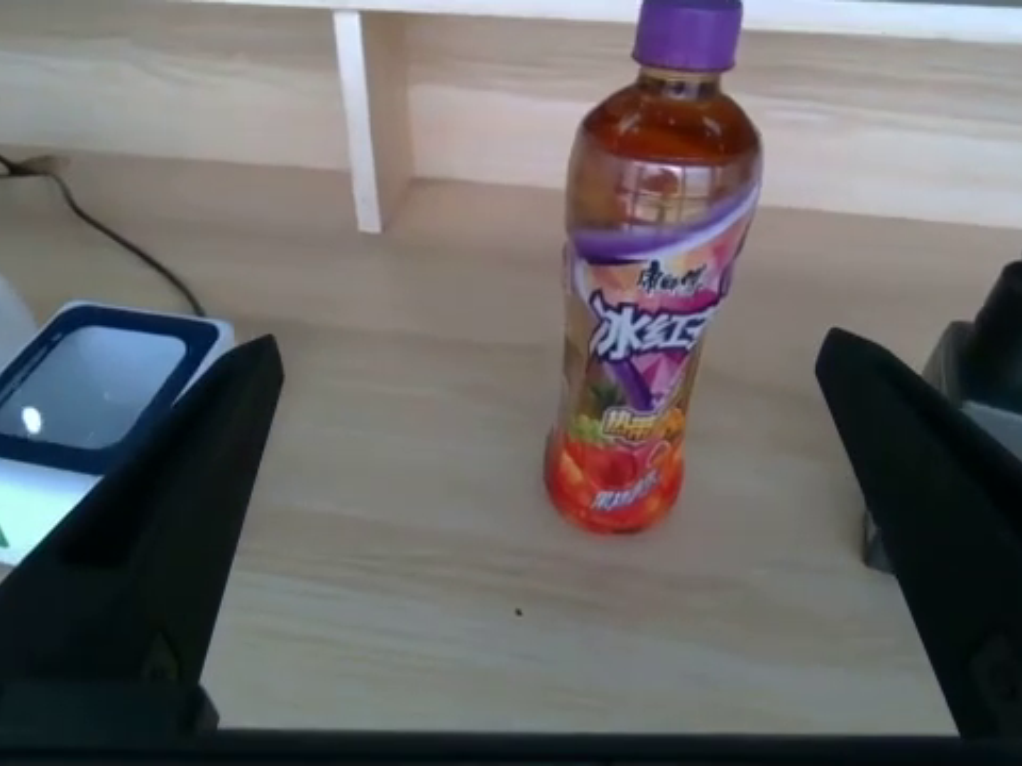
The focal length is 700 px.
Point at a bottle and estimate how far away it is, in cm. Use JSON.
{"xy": [652, 277], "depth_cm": 21.5}
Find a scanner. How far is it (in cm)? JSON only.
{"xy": [69, 426], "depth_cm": 28.6}
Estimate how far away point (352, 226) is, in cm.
54.0
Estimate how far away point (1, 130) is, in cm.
64.6
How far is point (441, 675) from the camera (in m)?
0.269
